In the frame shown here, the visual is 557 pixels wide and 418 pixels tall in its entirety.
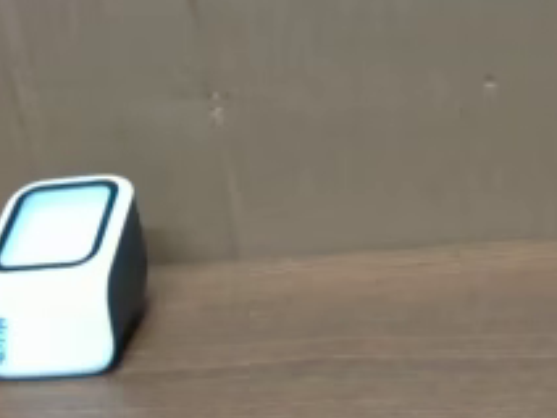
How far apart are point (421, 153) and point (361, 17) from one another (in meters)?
0.102

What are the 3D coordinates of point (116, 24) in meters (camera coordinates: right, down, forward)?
(-0.111, -0.127, 0.614)

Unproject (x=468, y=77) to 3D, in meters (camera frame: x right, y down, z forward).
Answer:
(0.129, -0.088, 0.577)

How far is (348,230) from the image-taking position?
0.631 meters

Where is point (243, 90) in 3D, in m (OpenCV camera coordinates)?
(-0.024, -0.082, 0.612)

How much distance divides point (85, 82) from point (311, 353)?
27.1cm

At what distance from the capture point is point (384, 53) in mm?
584

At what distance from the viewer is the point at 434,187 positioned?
1.996 feet

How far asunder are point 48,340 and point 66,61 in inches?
8.63

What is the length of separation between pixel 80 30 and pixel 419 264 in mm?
290

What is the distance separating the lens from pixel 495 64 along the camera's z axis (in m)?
0.571

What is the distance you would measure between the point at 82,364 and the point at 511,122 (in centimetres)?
32.3

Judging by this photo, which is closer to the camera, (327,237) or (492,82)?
(492,82)

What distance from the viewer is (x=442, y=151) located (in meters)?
0.598

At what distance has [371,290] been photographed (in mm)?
569

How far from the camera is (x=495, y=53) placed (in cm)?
56.9

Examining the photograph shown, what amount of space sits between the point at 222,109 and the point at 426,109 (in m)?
0.145

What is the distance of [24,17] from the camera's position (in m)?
0.625

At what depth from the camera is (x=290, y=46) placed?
59.4 cm
